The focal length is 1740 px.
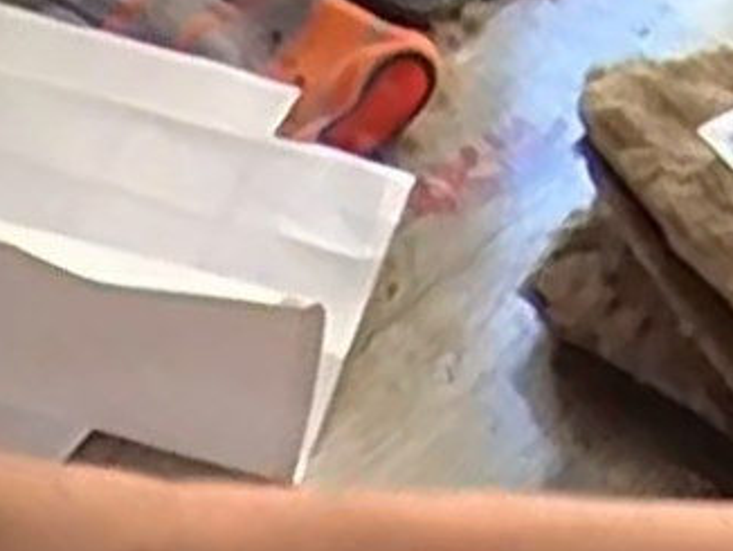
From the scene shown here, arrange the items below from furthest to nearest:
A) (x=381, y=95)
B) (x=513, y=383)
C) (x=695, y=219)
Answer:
(x=381, y=95)
(x=513, y=383)
(x=695, y=219)

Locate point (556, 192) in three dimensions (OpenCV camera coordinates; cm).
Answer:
(6.9, -3.0, 63.3)

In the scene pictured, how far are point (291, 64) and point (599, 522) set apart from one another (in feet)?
1.286

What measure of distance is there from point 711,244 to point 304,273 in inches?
5.85

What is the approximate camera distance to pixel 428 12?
2.346 ft

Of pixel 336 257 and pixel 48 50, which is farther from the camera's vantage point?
pixel 48 50

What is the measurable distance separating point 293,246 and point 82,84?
110mm

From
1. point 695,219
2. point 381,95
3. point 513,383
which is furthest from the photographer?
point 381,95

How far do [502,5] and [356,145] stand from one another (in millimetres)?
116

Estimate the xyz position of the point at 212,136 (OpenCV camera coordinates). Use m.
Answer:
(-0.054, -0.049, 0.625)

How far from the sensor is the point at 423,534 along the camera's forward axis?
325 mm

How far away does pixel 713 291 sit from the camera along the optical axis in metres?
0.495

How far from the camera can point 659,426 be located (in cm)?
53.5

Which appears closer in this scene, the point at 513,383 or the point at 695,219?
the point at 695,219

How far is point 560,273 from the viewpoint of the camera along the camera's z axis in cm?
56.1

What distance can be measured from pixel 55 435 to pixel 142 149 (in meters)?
0.118

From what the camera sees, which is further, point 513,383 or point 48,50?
point 48,50

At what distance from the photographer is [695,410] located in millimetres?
529

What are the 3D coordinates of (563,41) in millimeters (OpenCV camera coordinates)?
(81, -95, 717)

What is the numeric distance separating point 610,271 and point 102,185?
0.576 feet

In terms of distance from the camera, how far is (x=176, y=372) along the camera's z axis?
53.3 centimetres

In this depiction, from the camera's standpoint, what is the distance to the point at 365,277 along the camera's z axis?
0.589 metres

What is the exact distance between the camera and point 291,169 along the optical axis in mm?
615
